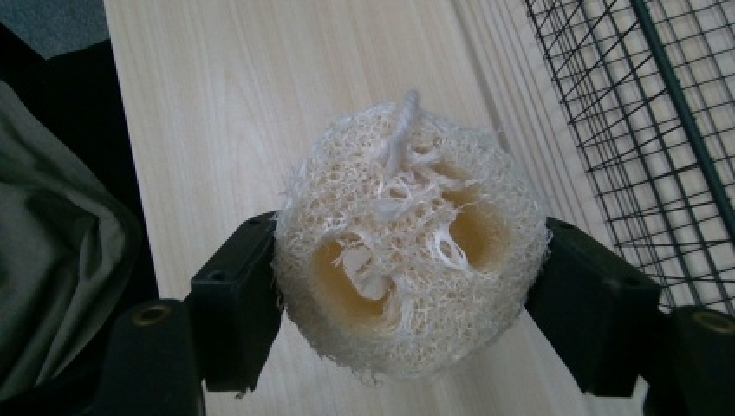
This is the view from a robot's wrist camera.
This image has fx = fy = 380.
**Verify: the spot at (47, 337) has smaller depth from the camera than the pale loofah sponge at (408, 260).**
no

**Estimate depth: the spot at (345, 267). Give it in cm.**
7.2 centimeters

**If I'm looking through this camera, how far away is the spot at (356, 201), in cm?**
6.9 centimeters

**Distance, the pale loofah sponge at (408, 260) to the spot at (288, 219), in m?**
0.024 meters

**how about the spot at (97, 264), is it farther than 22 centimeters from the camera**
yes

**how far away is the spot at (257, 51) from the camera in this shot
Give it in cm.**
22.8 centimeters

